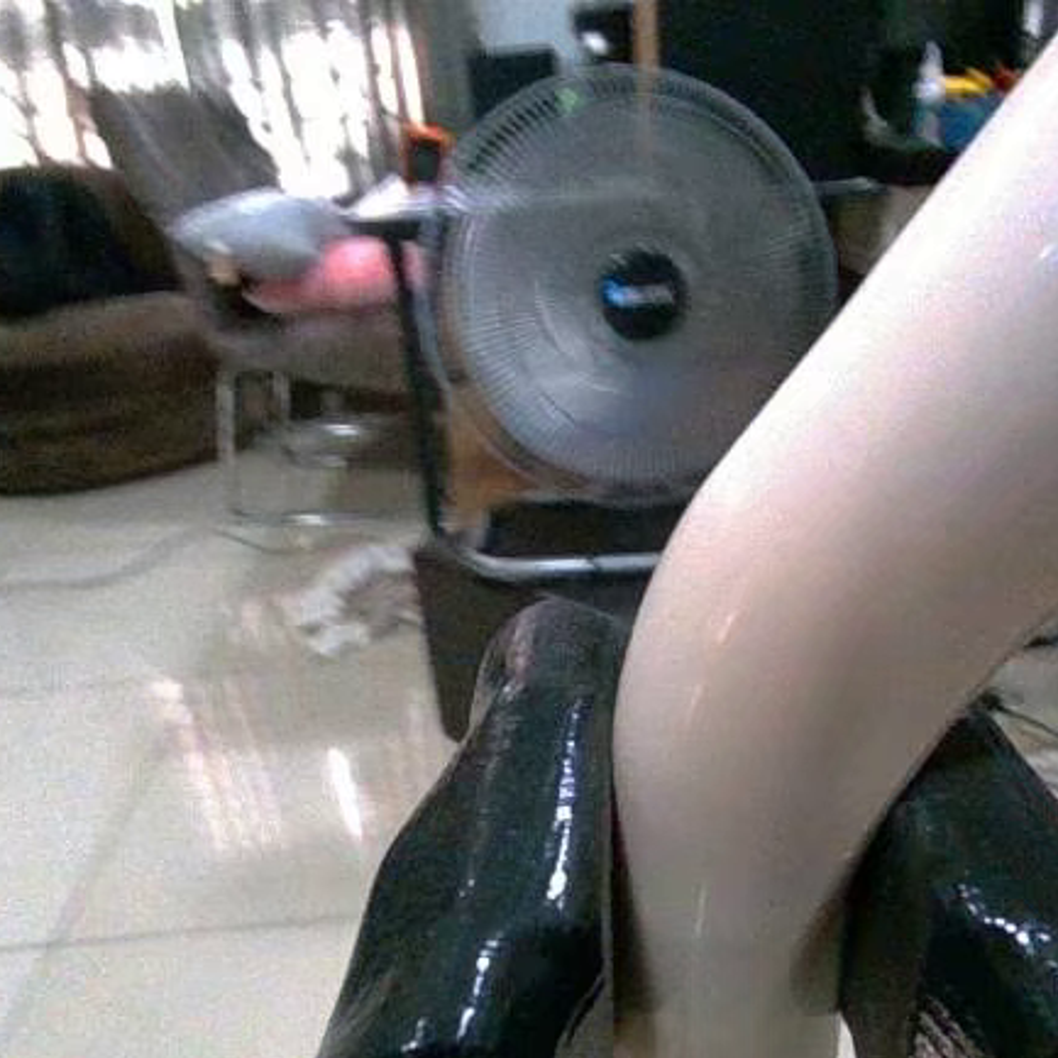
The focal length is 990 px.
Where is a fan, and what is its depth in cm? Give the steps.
Location: (636, 282)
Edge pixels: (482, 431), (744, 109)
Size in pixels = √((744 − 482)² + (431 − 109)²) = 415 px
Actual size ≈ 41.1 cm
Depth = focal length × actual size / size in pixels = 990 × 41.1 / 415 = 98.0 cm
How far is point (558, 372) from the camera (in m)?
1.001
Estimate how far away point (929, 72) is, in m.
1.220
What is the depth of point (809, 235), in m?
1.011
